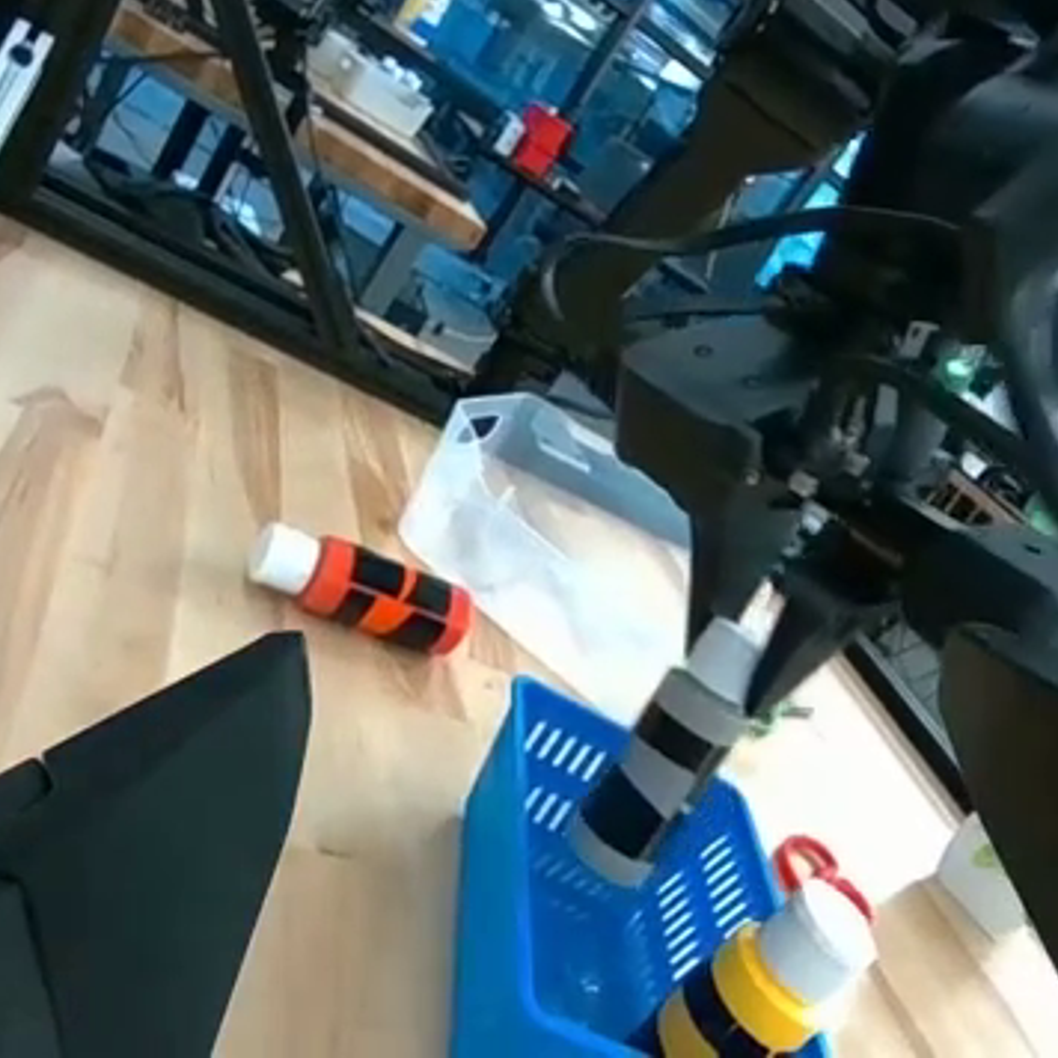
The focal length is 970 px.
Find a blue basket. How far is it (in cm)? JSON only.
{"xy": [581, 949], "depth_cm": 35.2}
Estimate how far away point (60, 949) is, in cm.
6.1
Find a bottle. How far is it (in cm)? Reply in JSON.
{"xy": [358, 586], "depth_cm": 41.7}
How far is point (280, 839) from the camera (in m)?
0.097
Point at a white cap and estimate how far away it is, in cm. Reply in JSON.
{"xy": [812, 940], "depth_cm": 26.4}
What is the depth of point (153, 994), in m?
0.073
